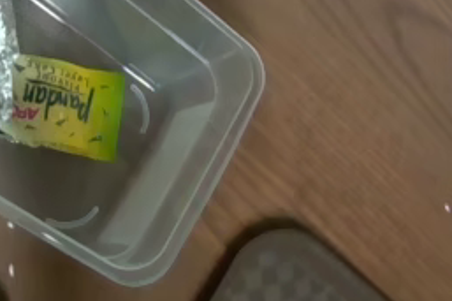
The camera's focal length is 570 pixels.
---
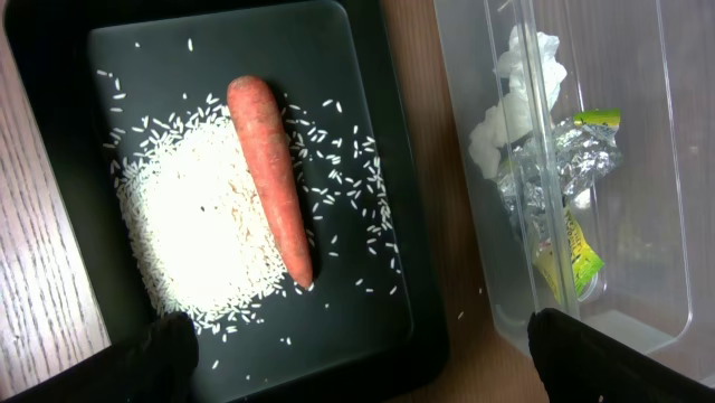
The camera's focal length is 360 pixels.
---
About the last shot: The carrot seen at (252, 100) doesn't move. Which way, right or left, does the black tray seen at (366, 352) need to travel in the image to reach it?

Left

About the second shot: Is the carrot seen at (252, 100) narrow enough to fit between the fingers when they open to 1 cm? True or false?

False

